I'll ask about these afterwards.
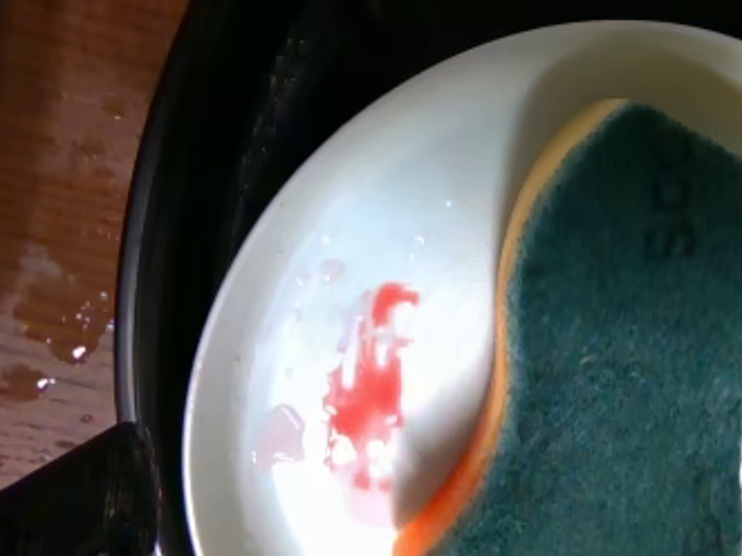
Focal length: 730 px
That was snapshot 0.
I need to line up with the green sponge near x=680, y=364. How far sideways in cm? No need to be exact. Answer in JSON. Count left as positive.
{"left_cm": -5}
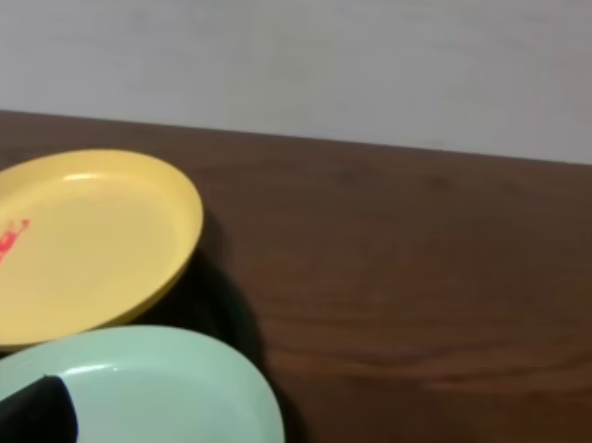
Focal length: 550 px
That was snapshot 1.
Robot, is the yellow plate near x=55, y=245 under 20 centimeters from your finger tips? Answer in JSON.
{"value": false}
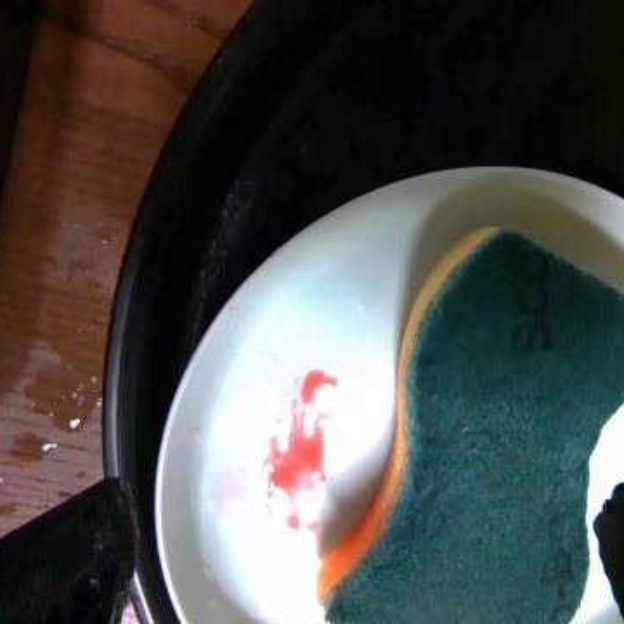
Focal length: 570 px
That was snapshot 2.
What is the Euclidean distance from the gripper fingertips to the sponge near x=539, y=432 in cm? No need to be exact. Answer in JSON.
{"value_cm": 7}
